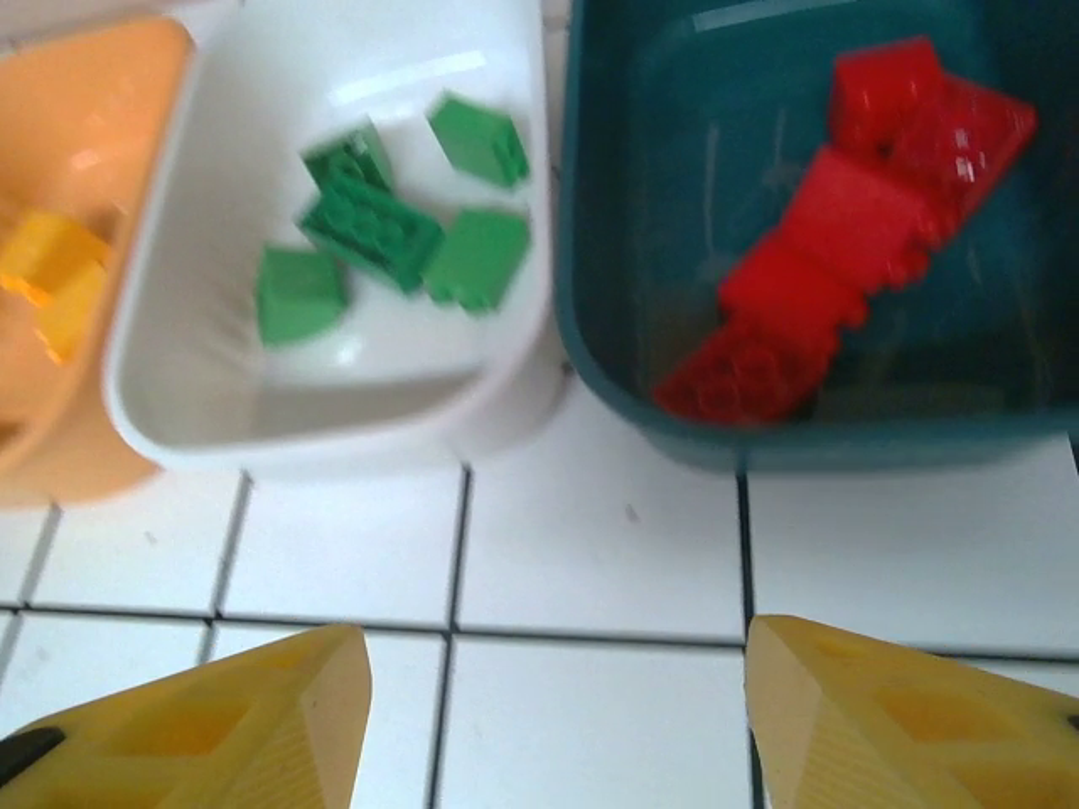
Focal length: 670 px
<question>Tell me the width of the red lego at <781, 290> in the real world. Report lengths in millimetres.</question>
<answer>41 mm</answer>
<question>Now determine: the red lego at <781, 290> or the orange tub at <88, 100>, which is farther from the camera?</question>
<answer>The orange tub</answer>
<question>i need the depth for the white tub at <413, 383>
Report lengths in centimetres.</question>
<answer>27.3 cm</answer>
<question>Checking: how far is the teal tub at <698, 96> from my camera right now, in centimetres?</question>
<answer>29.0 cm</answer>
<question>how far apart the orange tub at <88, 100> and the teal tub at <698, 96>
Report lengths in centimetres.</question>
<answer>32.7 cm</answer>
